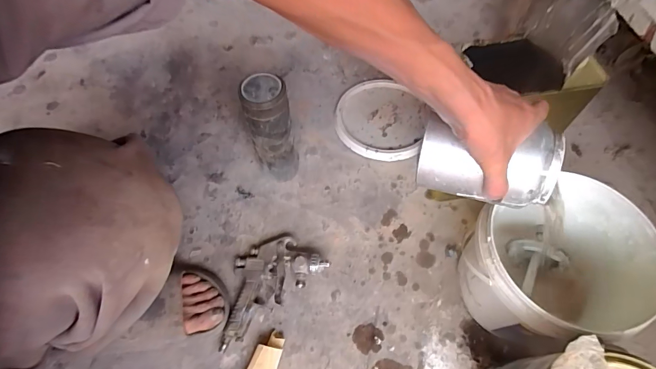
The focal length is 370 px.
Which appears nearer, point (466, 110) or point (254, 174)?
point (466, 110)

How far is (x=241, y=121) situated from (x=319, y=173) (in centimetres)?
20.9

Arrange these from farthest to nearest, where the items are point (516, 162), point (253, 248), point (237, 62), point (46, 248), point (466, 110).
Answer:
point (237, 62) → point (253, 248) → point (516, 162) → point (466, 110) → point (46, 248)

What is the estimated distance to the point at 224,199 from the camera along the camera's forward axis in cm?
68.2

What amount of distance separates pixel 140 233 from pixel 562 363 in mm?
373

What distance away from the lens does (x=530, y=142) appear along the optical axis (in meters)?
0.377

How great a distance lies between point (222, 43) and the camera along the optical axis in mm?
910

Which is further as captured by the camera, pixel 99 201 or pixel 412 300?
pixel 412 300

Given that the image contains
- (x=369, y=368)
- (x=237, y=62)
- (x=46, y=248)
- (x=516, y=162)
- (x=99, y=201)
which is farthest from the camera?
(x=237, y=62)

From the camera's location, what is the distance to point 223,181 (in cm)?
70.2

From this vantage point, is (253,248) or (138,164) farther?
(253,248)

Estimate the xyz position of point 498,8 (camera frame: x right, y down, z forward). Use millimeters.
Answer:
(469, -484, 1020)

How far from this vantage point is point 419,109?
79.1cm

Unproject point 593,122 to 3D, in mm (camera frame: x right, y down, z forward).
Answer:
(552, -130, 771)

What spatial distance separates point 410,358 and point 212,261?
351 mm

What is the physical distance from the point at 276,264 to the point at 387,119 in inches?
14.62

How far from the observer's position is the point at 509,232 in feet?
1.988

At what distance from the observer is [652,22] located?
0.509 m

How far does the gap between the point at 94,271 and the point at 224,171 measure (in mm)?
516

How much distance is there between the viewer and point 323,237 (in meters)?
0.642

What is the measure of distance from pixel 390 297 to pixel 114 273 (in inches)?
17.73

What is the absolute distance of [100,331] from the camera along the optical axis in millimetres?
254

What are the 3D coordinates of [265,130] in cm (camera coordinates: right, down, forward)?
(-9.5, -8.2, 55.9)
